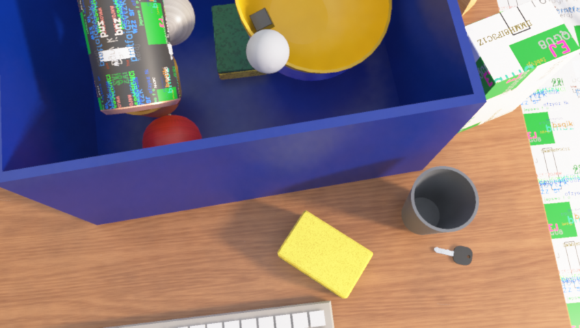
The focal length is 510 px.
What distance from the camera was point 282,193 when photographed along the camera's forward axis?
61.6 centimetres

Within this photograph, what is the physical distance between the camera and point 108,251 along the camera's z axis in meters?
0.604

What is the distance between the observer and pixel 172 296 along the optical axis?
1.936ft

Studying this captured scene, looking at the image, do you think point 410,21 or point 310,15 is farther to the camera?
point 310,15

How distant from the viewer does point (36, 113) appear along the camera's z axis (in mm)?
481

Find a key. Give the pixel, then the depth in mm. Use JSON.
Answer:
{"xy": [457, 254], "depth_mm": 596}

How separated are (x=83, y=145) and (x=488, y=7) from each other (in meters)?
0.546

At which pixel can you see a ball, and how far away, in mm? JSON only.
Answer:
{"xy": [267, 51], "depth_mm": 464}

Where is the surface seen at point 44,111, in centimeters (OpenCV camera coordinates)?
(-24.0, -5.1, 49.9)

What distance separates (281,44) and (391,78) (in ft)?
0.765

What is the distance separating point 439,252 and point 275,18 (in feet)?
1.082

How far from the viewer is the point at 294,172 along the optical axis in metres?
0.530

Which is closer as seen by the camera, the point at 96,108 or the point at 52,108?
the point at 52,108

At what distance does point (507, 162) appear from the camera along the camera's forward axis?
2.060ft

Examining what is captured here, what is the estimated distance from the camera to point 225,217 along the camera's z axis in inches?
24.16

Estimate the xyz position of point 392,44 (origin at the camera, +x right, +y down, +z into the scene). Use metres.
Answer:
(0.127, -0.149, 0.636)

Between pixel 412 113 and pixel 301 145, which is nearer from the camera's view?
pixel 412 113

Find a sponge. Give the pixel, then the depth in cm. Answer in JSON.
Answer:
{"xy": [231, 44], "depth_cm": 64.4}

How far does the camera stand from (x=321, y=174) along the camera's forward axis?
0.558 m

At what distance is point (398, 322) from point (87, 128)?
0.430m
